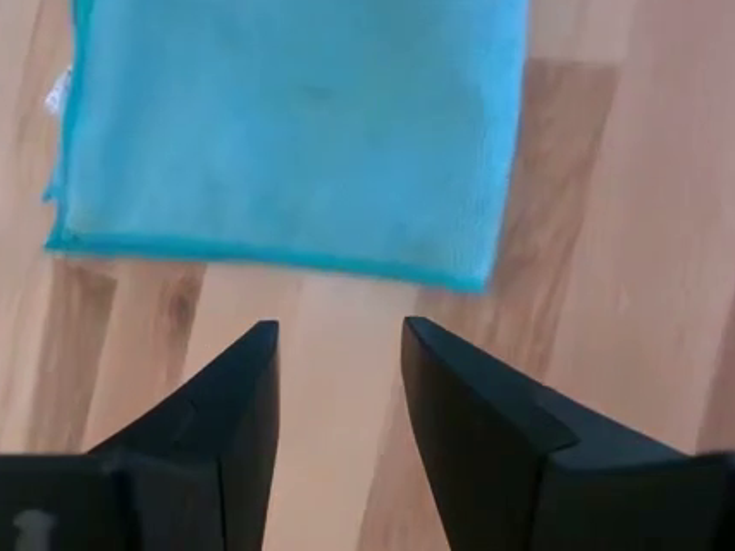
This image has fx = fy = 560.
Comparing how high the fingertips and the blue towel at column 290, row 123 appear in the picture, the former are lower.
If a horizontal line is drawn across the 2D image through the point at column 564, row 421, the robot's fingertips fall above it.
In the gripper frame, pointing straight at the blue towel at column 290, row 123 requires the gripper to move up.
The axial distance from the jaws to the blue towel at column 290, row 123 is 115 mm.
